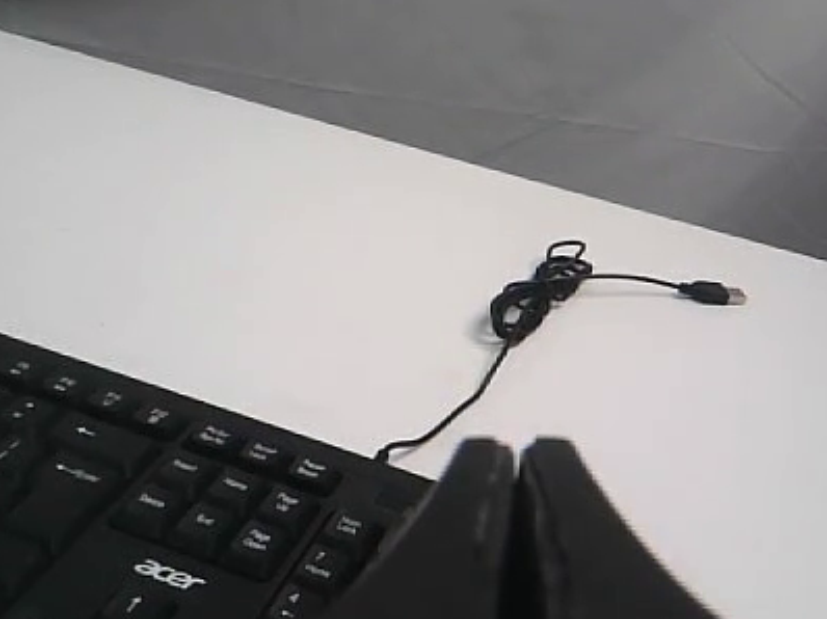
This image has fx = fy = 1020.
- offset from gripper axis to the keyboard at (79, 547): left: 13.2 centimetres, down: 11.8 centimetres
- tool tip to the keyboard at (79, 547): 24.9 centimetres
